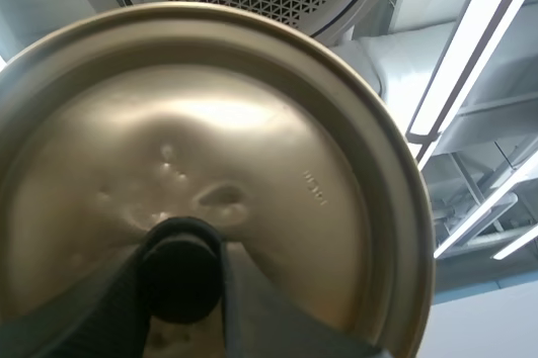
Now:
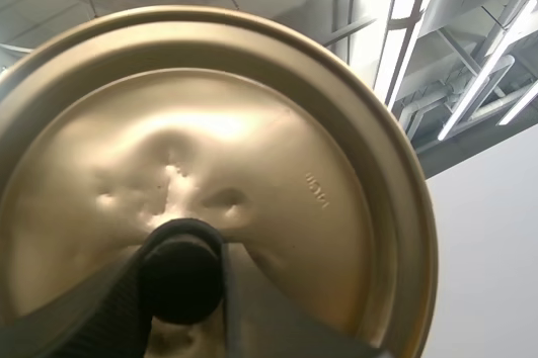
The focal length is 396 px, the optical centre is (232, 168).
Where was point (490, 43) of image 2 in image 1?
[497, 178]
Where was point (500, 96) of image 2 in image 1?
[498, 230]
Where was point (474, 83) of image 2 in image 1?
[476, 211]
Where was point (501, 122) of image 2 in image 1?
[495, 256]
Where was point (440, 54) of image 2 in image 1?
[448, 175]
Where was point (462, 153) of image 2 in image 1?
[452, 277]
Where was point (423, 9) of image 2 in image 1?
[440, 131]
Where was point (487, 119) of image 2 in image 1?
[483, 250]
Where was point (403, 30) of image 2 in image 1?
[419, 146]
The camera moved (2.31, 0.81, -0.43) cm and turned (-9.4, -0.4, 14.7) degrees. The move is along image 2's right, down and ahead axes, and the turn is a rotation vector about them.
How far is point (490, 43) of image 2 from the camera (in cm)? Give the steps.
In image 1: (497, 178)
Lens distortion: small
Corrected for the turn = (497, 178) rotated by (9.4, 0.4, -14.7) degrees = (493, 43)
Shift in x = 493 - 490 = 3 px, too small to triangulate
Depth: about 392.6 cm
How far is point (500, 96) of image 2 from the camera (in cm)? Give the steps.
In image 1: (498, 230)
Lens distortion: small
Corrected for the turn = (498, 230) rotated by (9.4, 0.4, -14.7) degrees = (501, 95)
Shift in x = 501 - 500 = 1 px, too small to triangulate
Depth: about 512.5 cm
